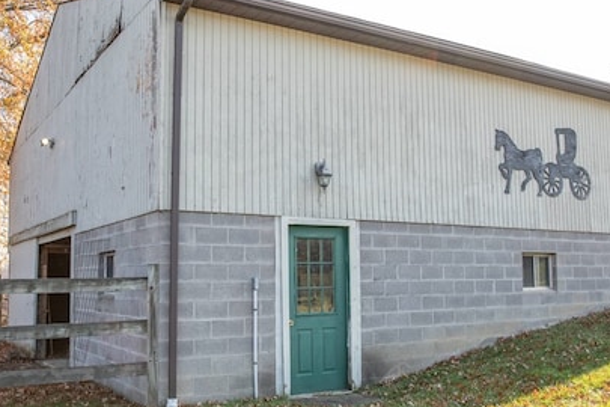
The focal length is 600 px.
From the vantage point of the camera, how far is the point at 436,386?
307 inches

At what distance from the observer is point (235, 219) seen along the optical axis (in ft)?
24.3

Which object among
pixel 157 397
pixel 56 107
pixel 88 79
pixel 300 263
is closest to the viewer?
pixel 157 397

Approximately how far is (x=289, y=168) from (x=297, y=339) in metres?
2.26

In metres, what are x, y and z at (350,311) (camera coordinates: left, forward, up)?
(-0.62, 8.23, -1.48)

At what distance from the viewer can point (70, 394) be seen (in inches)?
323

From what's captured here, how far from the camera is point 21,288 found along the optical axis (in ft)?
20.5

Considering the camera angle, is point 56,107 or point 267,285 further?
point 56,107

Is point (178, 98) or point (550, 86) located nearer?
point (178, 98)

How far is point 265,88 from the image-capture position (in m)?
7.91

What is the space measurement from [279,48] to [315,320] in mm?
3653

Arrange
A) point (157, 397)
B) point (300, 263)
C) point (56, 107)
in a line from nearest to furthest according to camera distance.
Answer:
point (157, 397), point (300, 263), point (56, 107)

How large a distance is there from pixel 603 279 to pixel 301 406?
23.7 ft

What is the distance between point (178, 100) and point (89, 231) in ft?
11.3

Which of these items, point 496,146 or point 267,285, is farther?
point 496,146

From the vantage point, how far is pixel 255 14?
772cm

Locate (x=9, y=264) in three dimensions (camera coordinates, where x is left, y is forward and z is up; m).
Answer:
(7.86, 15.60, -1.62)

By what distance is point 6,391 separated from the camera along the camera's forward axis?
8597mm

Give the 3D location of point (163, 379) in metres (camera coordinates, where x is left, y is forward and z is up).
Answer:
(1.60, 6.64, -1.98)

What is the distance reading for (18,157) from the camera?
49.7ft

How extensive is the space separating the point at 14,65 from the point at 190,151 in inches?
487

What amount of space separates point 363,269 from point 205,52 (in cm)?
361

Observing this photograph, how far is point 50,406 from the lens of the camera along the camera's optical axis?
742 centimetres
